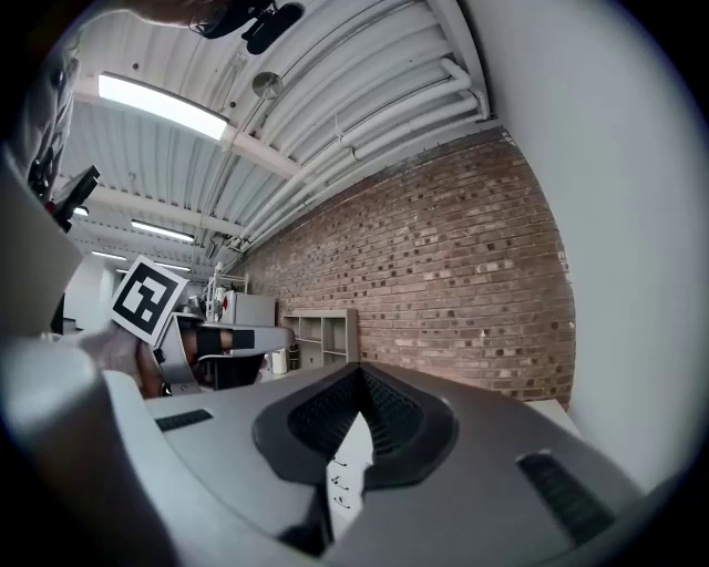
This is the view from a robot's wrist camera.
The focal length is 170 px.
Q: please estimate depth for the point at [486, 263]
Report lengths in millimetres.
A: 796 mm, roughly.
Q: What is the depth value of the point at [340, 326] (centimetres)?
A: Close to 132.9 cm.
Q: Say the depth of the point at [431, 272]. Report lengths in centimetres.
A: Roughly 98.6 cm.
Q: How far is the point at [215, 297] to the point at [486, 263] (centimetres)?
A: ~355.9 cm
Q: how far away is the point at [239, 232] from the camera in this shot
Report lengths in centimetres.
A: 271.5 cm, roughly.
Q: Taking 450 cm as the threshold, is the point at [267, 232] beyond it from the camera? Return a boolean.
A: false
